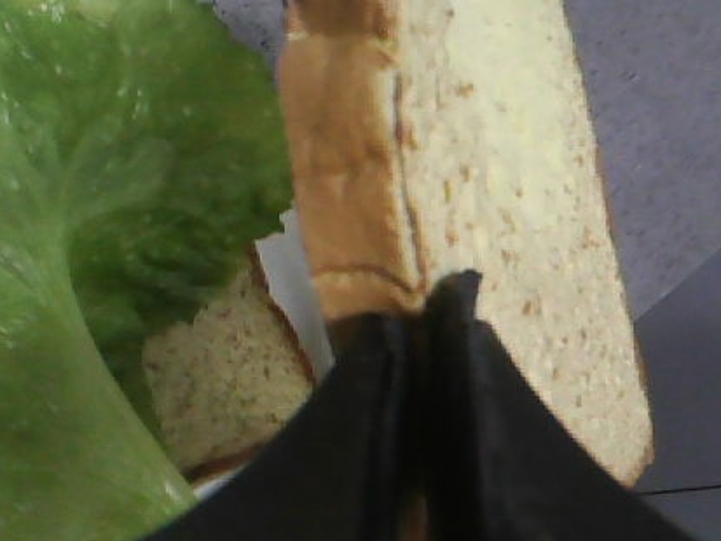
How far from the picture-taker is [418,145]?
122mm

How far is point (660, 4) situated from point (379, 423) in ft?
1.493

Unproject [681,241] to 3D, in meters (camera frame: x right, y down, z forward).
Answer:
(0.164, -0.014, 0.428)

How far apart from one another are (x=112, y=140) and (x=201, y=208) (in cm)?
2.9

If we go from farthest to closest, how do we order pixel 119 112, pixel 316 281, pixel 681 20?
pixel 681 20 > pixel 119 112 > pixel 316 281

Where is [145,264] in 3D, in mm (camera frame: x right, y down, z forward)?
(-56, -2, 232)

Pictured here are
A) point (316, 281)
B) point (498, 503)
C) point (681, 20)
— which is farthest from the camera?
point (681, 20)

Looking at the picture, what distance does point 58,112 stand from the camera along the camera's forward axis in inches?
8.80

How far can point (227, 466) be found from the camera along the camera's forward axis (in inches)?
9.56

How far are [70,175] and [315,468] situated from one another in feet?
0.518

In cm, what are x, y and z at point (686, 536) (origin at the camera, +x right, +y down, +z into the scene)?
(2.7, 2.2, 7.2)

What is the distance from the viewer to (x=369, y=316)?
0.405 feet

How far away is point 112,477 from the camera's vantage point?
0.678 ft

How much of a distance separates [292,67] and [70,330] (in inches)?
4.49

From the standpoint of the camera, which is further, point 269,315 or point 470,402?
point 269,315

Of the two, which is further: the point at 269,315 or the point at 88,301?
the point at 269,315

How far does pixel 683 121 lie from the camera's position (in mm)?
460

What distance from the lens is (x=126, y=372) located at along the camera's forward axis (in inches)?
9.17

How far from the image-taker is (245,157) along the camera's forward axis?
0.802 ft

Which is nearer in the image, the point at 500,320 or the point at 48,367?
the point at 500,320

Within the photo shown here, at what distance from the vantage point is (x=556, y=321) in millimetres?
165

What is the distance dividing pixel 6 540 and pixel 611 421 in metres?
0.139

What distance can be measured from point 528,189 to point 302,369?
12.3cm
